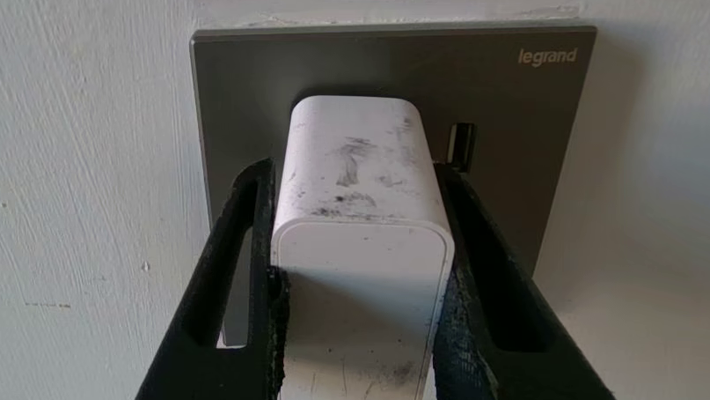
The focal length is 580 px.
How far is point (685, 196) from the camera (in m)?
0.15
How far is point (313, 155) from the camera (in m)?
0.11
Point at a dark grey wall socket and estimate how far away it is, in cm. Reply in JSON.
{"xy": [490, 79], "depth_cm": 12.7}
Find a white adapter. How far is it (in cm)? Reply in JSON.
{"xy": [361, 226], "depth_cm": 9.2}
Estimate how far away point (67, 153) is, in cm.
14.6
